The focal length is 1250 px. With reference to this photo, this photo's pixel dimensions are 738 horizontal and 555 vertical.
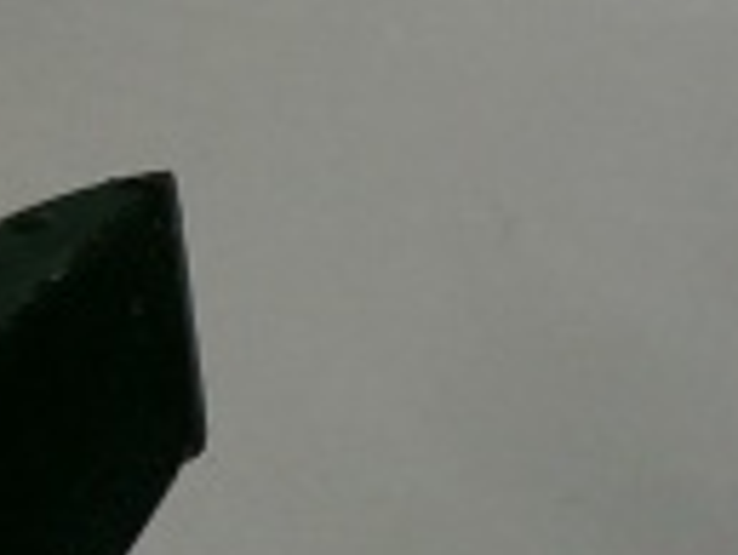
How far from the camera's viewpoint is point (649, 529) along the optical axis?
0.152 metres

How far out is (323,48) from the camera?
0.219 metres

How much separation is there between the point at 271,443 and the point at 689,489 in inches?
2.16

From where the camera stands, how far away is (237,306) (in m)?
0.189

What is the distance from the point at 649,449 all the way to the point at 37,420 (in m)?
0.095

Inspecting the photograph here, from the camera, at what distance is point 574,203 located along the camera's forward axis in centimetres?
18.6

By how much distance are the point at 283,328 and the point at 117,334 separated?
9.5 cm

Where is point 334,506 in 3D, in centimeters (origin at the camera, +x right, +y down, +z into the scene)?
(-0.3, 2.8, 16.5)

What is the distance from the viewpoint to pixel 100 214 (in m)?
0.089

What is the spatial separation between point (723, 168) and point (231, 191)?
76mm

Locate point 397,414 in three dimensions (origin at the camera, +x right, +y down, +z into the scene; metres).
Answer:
(0.005, 0.018, 0.171)

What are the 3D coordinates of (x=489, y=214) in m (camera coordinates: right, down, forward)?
(0.018, -0.009, 0.188)

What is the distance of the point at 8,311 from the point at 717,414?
10.4 centimetres

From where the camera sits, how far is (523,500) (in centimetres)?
15.9

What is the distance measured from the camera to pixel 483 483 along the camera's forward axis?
162mm

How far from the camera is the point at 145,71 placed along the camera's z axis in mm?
225

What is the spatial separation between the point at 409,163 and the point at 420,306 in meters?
0.028

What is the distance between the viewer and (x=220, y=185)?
0.205 metres
